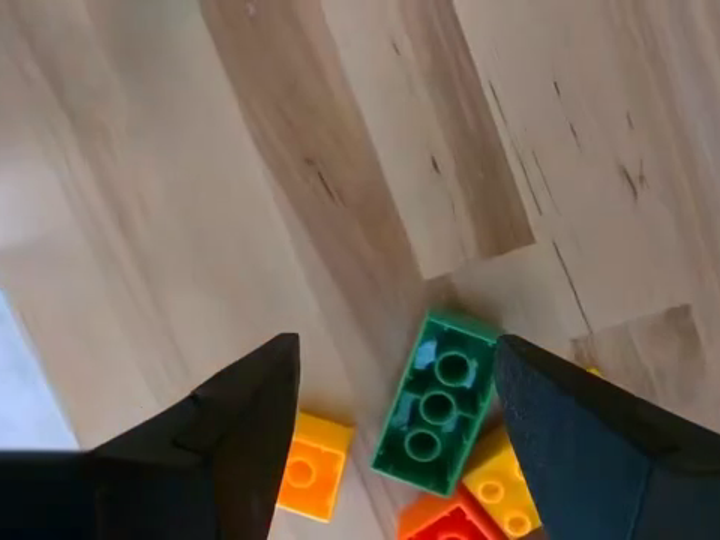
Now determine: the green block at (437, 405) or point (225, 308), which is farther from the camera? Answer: point (225, 308)
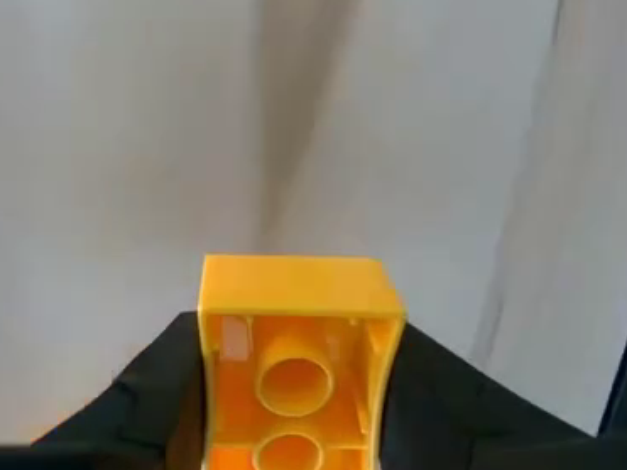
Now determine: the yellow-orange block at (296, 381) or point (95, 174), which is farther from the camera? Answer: point (95, 174)
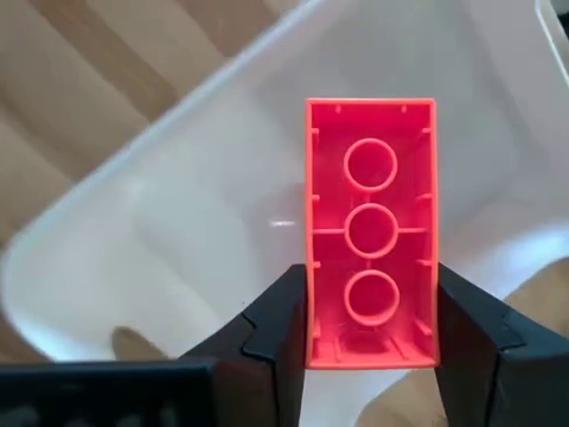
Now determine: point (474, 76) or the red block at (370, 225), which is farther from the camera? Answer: point (474, 76)
